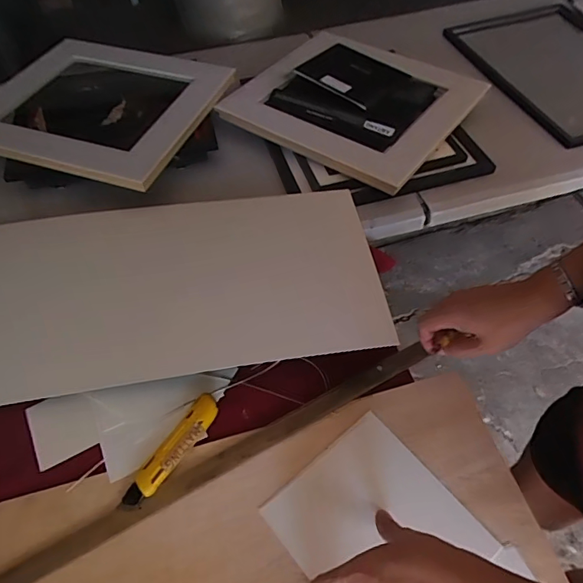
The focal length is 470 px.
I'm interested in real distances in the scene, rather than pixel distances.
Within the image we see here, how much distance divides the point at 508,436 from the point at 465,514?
35.31 inches

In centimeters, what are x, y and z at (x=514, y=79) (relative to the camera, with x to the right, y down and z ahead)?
(58.7, -55.6, 122.4)

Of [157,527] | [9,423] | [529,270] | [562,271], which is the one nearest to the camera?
[562,271]

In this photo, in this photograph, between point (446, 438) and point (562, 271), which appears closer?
point (562, 271)

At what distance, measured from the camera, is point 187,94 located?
914mm

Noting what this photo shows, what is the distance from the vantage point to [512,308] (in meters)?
0.472

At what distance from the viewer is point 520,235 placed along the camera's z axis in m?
1.689

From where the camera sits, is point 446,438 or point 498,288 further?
point 446,438

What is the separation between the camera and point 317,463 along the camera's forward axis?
54.5 cm

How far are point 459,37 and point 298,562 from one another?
1.230 meters

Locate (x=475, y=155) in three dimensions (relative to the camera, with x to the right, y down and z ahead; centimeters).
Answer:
(33.7, -25.0, 85.4)

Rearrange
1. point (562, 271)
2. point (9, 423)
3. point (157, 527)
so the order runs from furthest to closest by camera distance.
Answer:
point (9, 423)
point (157, 527)
point (562, 271)

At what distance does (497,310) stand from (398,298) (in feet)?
3.561

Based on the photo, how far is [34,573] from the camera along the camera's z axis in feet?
1.603

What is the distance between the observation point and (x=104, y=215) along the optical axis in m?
0.802

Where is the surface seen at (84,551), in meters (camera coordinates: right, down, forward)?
(-0.221, 0.278, 0.498)

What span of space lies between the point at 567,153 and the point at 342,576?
0.829 metres

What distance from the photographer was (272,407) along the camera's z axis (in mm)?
583

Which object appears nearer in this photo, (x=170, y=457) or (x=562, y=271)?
(x=562, y=271)

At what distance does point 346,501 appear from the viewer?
52.0 cm

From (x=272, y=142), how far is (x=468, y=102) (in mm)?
396

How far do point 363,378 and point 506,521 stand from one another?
216 millimetres

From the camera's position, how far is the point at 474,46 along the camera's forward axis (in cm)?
118.9
